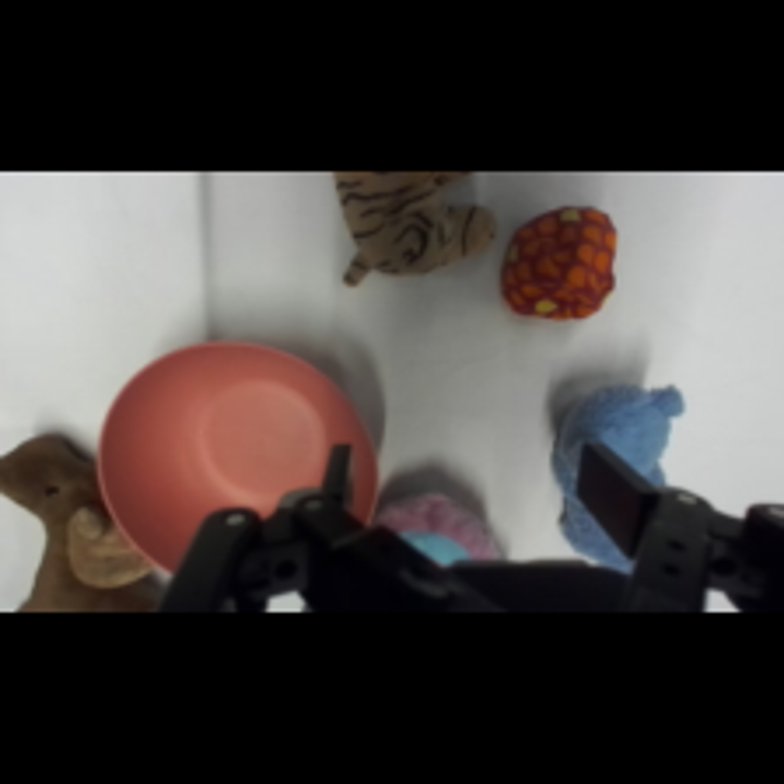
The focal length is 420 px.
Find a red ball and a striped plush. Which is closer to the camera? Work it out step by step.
Red ball: pixel (561, 264), depth ~ 24.2 cm
Striped plush: pixel (407, 225), depth ~ 21.8 cm
Comparison: 21.8 < 24.2
Closer: striped plush
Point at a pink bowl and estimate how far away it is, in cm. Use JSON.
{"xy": [229, 446], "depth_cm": 31.8}
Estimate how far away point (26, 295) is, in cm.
29.3
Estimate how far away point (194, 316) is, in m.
0.298
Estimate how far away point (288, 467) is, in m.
0.323
